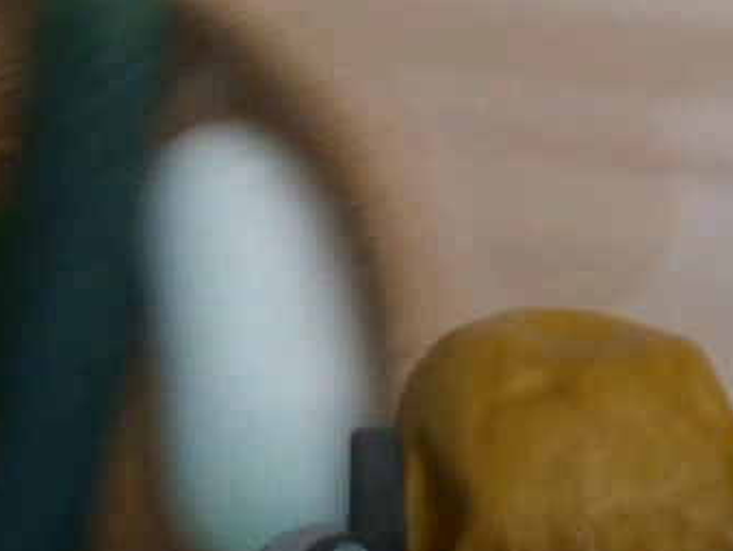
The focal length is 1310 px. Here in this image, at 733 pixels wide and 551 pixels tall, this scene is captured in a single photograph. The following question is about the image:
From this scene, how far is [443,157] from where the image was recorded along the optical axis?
385 mm

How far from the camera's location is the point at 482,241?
0.377m

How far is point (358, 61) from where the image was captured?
393 mm

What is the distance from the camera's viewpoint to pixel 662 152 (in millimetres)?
374

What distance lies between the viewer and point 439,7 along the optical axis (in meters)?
0.394

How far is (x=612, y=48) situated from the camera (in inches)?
15.05

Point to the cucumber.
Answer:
[63, 315]

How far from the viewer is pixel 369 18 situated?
39.6cm

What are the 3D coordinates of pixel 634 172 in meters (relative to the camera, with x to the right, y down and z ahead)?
(0.076, -0.029, 0.374)

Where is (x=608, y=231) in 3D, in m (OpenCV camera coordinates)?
(0.068, -0.013, 0.373)

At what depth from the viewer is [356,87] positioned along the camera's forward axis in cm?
39.0

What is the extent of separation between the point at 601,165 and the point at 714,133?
0.106 ft
